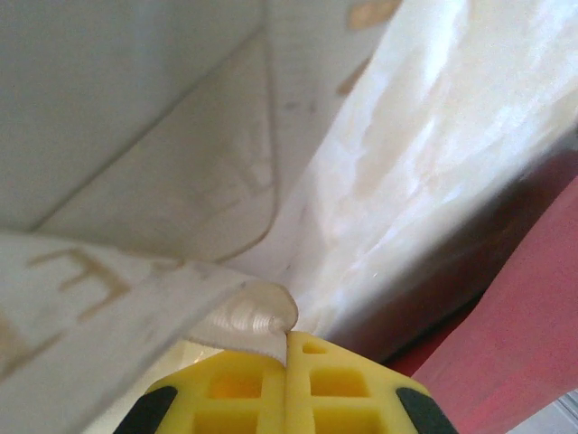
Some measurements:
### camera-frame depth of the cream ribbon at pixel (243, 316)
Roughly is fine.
approximately 3 in

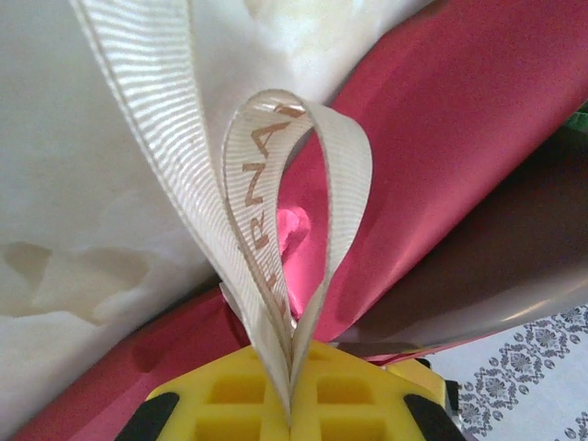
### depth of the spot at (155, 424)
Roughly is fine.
approximately 2 in

